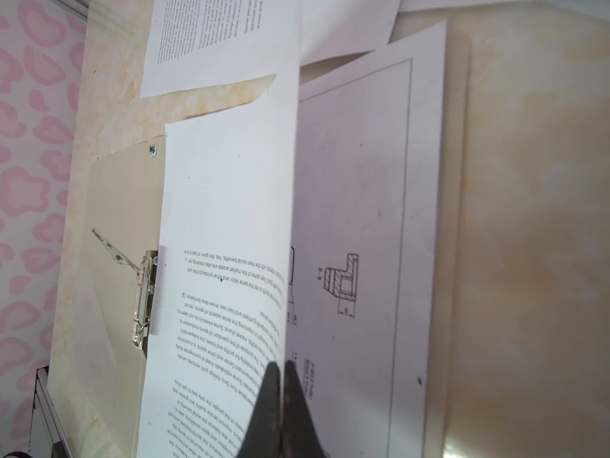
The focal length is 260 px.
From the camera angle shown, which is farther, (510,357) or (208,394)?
(208,394)

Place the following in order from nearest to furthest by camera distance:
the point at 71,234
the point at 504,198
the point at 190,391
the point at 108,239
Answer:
the point at 504,198 → the point at 190,391 → the point at 108,239 → the point at 71,234

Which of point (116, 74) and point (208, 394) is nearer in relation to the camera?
point (208, 394)

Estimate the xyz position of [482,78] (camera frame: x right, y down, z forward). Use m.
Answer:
(0.067, -0.054, 0.105)

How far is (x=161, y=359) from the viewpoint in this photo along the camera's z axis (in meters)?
0.207

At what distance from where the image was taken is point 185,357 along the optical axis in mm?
192

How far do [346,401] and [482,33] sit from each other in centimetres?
15.6

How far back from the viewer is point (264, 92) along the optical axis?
0.169 m

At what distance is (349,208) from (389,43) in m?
0.075

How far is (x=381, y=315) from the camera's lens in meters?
0.117

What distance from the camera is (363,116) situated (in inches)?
5.02

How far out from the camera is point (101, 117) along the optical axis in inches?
14.29

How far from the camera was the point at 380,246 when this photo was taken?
0.120 metres

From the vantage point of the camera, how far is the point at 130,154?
284mm

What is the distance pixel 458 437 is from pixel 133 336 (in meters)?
0.219

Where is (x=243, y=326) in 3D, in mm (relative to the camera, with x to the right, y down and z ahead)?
(-41, 59, 163)

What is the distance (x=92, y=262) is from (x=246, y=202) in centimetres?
31.9

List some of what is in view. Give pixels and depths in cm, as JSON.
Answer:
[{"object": "line drawing", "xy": [358, 199], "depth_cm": 12.7}, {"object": "top text sheet", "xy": [228, 199], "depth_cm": 18.0}]
